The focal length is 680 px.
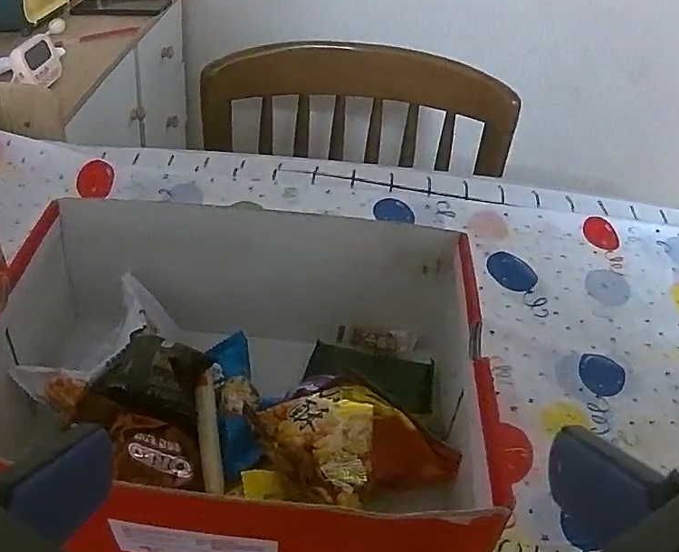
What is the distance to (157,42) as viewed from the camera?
3.413ft

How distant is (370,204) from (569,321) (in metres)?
0.219

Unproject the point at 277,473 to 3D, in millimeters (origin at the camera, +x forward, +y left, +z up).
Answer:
(342, 32, -103)

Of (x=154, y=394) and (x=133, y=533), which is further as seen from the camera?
(x=154, y=394)

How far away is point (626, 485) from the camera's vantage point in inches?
3.85

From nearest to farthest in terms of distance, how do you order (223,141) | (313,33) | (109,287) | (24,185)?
(109,287)
(24,185)
(223,141)
(313,33)

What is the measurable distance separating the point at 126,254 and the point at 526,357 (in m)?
0.300

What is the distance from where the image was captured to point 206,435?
37.5cm

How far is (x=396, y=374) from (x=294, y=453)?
130 mm

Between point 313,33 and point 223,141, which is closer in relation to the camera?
point 223,141

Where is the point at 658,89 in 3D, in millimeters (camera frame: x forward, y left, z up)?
(1245, -657, 384)

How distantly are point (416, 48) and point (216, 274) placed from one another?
36.13 inches

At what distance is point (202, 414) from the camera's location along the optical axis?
383mm

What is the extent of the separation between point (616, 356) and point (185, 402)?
332 millimetres

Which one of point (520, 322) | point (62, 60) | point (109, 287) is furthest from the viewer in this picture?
point (62, 60)

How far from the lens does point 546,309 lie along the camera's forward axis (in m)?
0.539

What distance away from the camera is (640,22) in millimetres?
1166

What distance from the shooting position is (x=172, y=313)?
47.4cm

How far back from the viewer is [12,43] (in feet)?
2.830

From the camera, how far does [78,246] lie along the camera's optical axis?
0.444 m

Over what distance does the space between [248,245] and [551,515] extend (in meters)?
0.259

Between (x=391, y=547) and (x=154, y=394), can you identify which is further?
(x=154, y=394)

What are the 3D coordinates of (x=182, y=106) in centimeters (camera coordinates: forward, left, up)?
(124.7, 30.1, 32.5)
